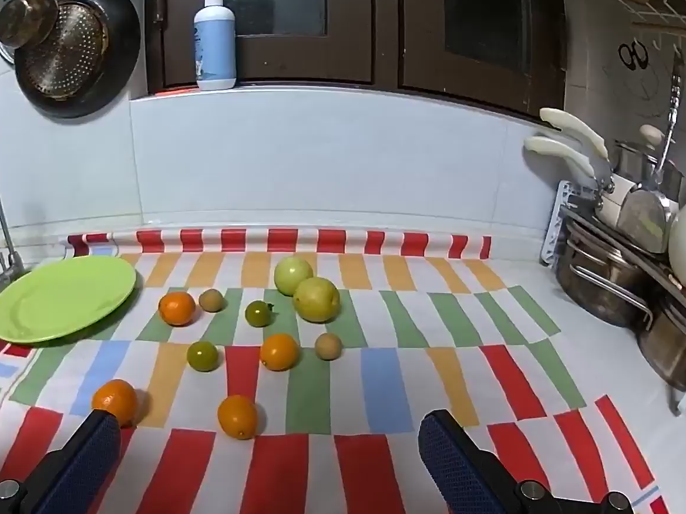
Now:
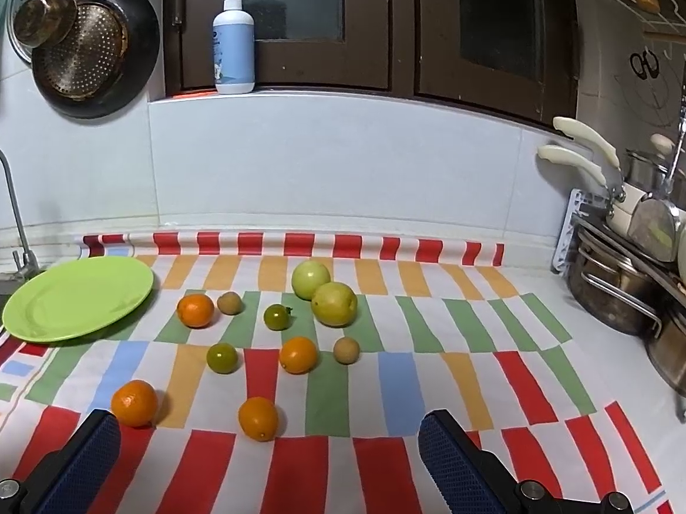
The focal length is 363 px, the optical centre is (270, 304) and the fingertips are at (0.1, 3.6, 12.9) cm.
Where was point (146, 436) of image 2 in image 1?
[127, 435]
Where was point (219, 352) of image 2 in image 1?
[199, 350]
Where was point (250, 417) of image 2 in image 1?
[229, 415]
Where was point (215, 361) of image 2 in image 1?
[196, 359]
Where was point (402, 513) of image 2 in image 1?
[385, 512]
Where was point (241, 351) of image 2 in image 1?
[221, 348]
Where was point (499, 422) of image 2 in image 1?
[485, 418]
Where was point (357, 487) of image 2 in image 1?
[339, 486]
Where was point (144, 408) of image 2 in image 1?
[124, 408]
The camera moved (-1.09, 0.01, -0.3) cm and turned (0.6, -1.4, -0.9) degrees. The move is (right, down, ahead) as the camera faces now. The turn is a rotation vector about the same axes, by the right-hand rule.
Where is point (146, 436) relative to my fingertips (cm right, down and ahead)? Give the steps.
In image 1: (127, 435)
Lens distortion: too large to triangulate
Estimated depth ≈ 27.3 cm
Right of the camera ≈ -10.2 cm
Down from the camera ≈ 10.9 cm
Offset = (right, down, depth) − fingertips = (-10.2, 10.9, 27.3) − (0.1, 3.6, 12.9) = (-10.3, 7.3, 14.4) cm
Between the fingers? no
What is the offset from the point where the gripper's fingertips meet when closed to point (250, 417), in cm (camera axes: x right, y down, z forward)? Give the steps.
In image 1: (229, 415)
Lens distortion: too large to triangulate
Estimated depth ≈ 26.7 cm
Right of the camera ≈ -1.5 cm
Down from the camera ≈ 8.6 cm
Offset = (right, down, depth) − fingertips = (-1.5, 8.6, 26.7) − (0.1, 3.6, 12.9) = (-1.6, 5.0, 13.8) cm
Between the fingers? no
